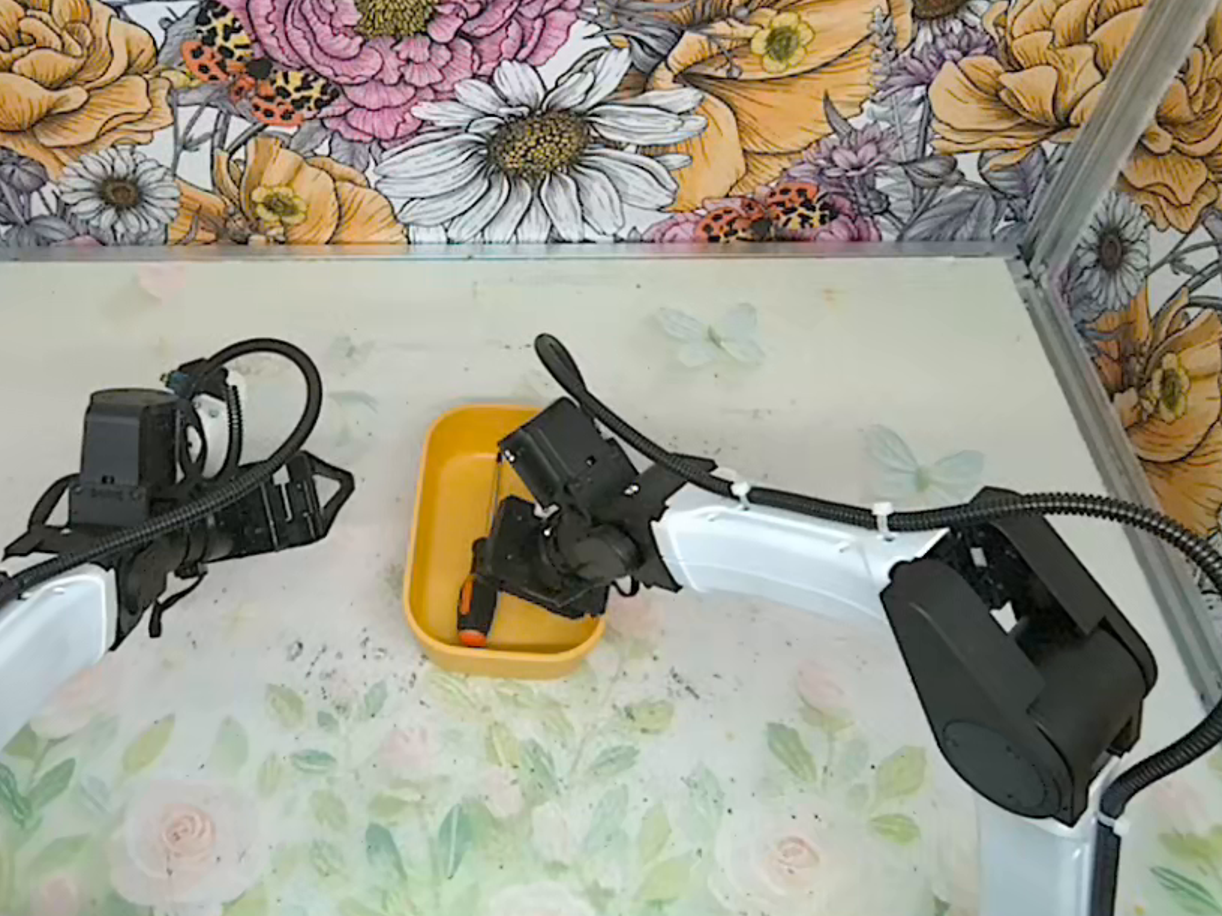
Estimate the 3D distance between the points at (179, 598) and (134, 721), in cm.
17.9
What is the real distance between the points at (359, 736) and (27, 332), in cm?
55.8
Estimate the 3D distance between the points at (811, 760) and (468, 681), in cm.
27.5
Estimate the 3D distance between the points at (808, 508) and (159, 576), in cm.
38.9
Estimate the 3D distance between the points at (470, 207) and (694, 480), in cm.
62.8
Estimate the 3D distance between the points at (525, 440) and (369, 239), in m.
0.543
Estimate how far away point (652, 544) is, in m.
0.690
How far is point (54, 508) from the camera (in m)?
0.720
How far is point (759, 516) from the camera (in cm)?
63.5
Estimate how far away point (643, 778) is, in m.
0.881
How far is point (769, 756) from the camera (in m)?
0.892
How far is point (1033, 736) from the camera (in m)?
0.502
